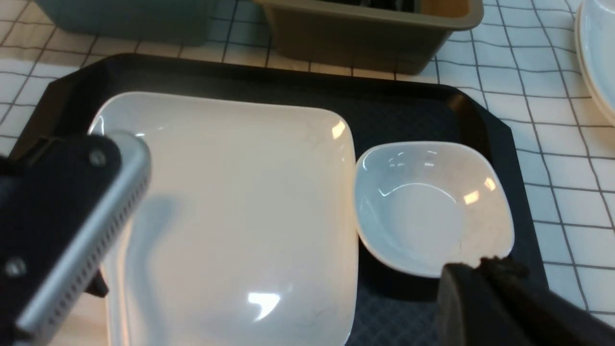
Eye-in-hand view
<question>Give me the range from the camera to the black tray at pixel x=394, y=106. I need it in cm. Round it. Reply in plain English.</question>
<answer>That's 46 centimeters.</answer>
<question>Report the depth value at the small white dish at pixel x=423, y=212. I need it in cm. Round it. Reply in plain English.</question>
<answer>Roughly 38 centimeters.</answer>
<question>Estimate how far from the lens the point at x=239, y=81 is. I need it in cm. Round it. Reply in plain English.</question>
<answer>47 centimeters.</answer>
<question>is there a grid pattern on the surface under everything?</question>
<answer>yes, there is</answer>
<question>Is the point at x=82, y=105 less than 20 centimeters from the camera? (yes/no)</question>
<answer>no</answer>
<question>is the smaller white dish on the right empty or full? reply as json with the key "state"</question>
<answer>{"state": "empty"}</answer>
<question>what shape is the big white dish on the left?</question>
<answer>it's roughly a square with rounded corners.</answer>
